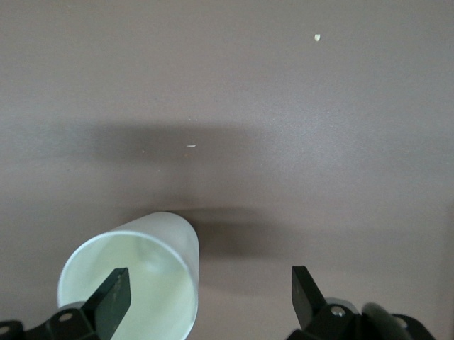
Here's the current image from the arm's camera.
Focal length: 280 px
Determine how far the end effector tips are from the white cup. Measure in m.
Around 0.052m to the white cup.
